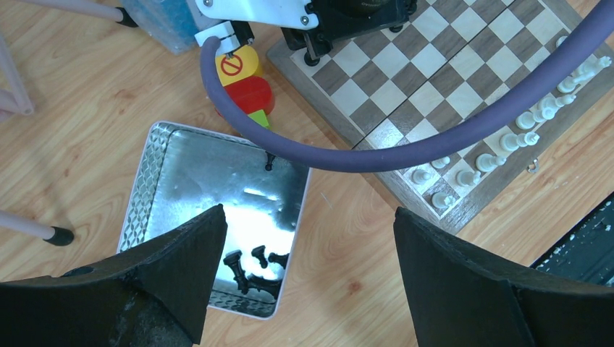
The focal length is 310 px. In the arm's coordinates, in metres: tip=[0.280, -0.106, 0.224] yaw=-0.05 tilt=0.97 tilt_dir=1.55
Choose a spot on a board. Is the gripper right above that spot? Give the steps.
Board: at (402, 83)
Spot straight below the gripper: (317, 206)
Error right in the picture ~ 0.091 m
Error up in the picture ~ 0.136 m
Picture right, in the arm's axes = (cos(yaw), sin(yaw)) = (cos(-0.05), sin(-0.05)) = (0.999, -0.050)
Picture up, in the arm's axes = (-sin(yaw), cos(yaw)) = (0.050, 0.999)
Move = error right * picture right + error up * picture up = 0.091 * (0.999, -0.050) + 0.136 * (0.050, 0.999) = (0.098, 0.131) m
New position = tip + move = (0.280, -0.106) + (0.098, 0.131) = (0.378, 0.025) m
Length of the move = sqrt(0.098**2 + 0.131**2) = 0.164 m
Lined up (within 0.02 m)? 0.164 >= 0.02, so no
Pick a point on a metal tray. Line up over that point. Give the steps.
Metal tray: at (201, 171)
Spot straight below the gripper: (317, 206)
Error right in the picture ~ -0.134 m
Error up in the picture ~ 0.037 m
Picture right, in the arm's axes = (cos(yaw), sin(yaw)) = (cos(-0.05), sin(-0.05)) = (0.999, -0.050)
Picture up, in the arm's axes = (-sin(yaw), cos(yaw)) = (0.050, 0.999)
Move = error right * picture right + error up * picture up = -0.134 * (0.999, -0.050) + 0.037 * (0.050, 0.999) = (-0.132, 0.044) m
New position = tip + move = (0.280, -0.106) + (-0.132, 0.044) = (0.148, -0.062) m
Length of the move = sqrt((-0.132)**2 + 0.044**2) = 0.139 m
Lined up before the move (within 0.02 m)? 0.139 >= 0.02, so no
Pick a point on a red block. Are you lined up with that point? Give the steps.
Red block: at (250, 92)
Spot straight below the gripper: (317, 206)
Error right in the picture ~ -0.073 m
Error up in the picture ~ 0.121 m
Picture right, in the arm's axes = (cos(yaw), sin(yaw)) = (cos(-0.05), sin(-0.05)) = (0.999, -0.050)
Picture up, in the arm's axes = (-sin(yaw), cos(yaw)) = (0.050, 0.999)
Move = error right * picture right + error up * picture up = -0.073 * (0.999, -0.050) + 0.121 * (0.050, 0.999) = (-0.067, 0.125) m
New position = tip + move = (0.280, -0.106) + (-0.067, 0.125) = (0.213, 0.019) m
Length of the move = sqrt((-0.067)**2 + 0.125**2) = 0.142 m
Lined up (within 0.02 m)? 0.142 >= 0.02, so no
